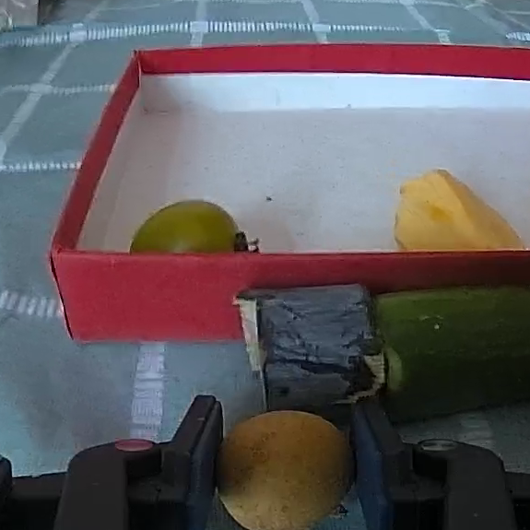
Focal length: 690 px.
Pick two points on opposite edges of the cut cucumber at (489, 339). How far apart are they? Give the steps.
Actual size ~ 3.1 cm
Edges: (484, 287), (497, 403)
Apparent size = sqrt((497 - 484)**2 + (403 - 287)**2) = 117 px
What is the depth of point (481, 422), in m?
0.180
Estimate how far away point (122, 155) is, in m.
0.291
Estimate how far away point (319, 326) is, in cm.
16.8
